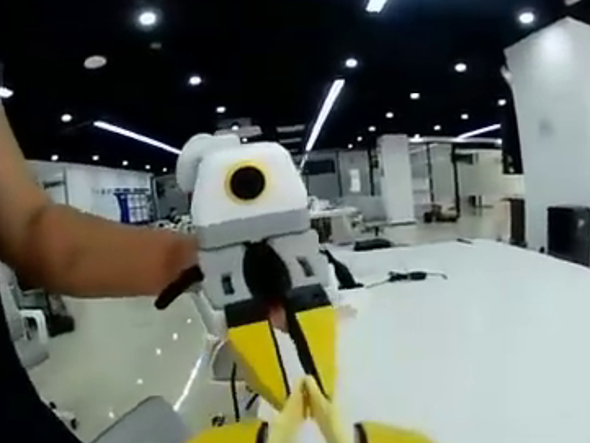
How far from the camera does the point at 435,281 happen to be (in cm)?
107.9

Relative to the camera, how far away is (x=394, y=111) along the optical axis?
17.844ft

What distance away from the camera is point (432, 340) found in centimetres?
65.3

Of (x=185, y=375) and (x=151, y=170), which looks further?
(x=151, y=170)

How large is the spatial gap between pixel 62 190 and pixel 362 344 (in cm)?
488.5

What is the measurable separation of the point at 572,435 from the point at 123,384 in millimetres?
2656

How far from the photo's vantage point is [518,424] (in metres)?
0.34

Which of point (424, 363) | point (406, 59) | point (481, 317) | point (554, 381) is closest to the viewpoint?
point (554, 381)

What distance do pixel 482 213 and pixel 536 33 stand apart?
359.8 centimetres

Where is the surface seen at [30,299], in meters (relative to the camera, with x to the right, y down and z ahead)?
(-3.207, 0.788, 3.158)

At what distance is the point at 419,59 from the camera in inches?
139.82

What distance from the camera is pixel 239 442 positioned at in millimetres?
84

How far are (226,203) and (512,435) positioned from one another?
1.477 ft

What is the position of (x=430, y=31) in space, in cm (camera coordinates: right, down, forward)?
(129.4, -195.1, 287.5)

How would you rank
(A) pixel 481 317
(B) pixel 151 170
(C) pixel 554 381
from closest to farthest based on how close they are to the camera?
(C) pixel 554 381
(A) pixel 481 317
(B) pixel 151 170

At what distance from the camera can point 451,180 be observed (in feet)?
18.33

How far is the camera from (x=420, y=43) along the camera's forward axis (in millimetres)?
3135

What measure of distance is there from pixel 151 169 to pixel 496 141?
20.588ft

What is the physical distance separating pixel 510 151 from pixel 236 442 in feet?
12.63

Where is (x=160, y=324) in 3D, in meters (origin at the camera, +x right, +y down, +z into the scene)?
(-1.453, 1.060, 3.373)

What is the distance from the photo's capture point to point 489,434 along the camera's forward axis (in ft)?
1.11

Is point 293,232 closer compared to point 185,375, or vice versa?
point 293,232
